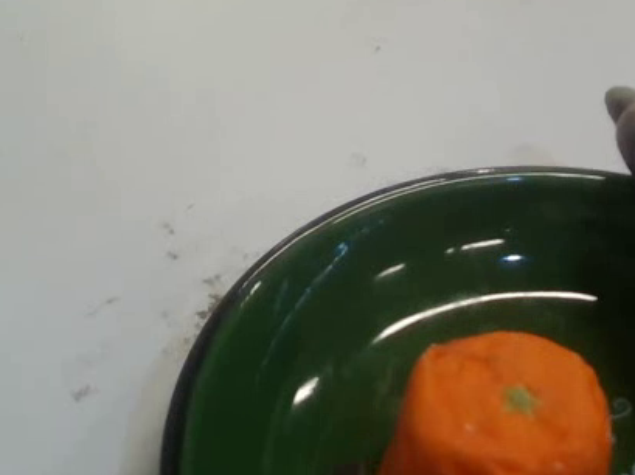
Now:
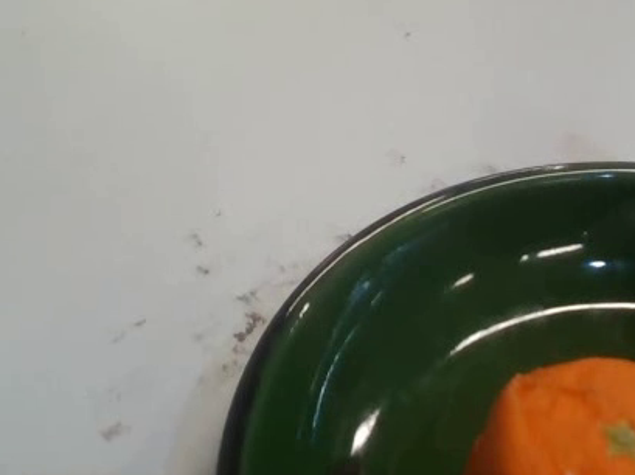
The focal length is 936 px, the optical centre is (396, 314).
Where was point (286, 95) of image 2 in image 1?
[260, 100]
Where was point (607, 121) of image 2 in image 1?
[557, 132]
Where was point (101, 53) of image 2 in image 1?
[91, 58]
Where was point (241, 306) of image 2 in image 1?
[205, 288]
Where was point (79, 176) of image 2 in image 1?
[65, 168]
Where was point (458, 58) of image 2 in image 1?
[423, 71]
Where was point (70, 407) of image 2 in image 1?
[45, 371]
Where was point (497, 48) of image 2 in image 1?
[460, 63]
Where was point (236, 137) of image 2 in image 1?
[211, 137]
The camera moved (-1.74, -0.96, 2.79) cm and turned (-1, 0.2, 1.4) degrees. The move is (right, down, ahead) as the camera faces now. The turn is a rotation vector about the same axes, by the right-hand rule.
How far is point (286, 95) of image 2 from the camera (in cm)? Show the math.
Match in image 1: (260, 100)
Lens distortion: small
Corrected for the turn = (260, 100) rotated by (1, -0.2, -1.4) degrees = (251, 86)
Disparity in x = 251 − 286 = -35 px
Pixels from centre = 251 − 396 = -145 px
Depth = (focal length × move right − pixels from centre × move ahead) / disparity = (936 × (-1.74) − (-145) × 2.79) / (-35) = (-1628.64 − (-404.55)) / (-35) = -1224.09 / (-35) = 35.0 cm
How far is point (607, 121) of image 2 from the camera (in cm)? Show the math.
Match in image 1: (557, 132)
Lens distortion: small
Corrected for the turn = (557, 132) rotated by (1, -0.2, -1.4) degrees = (550, 111)
Disparity in x = 550 − 607 = -57 px
Pixels from centre = 550 − 396 = 154 px
Depth = (focal length × move right − pixels from centre × move ahead) / disparity = (936 × (-1.74) − 154 × 2.79) / (-57) = (-1628.64 − 429.66) / (-57) = -2058.3 / (-57) = 36.1 cm
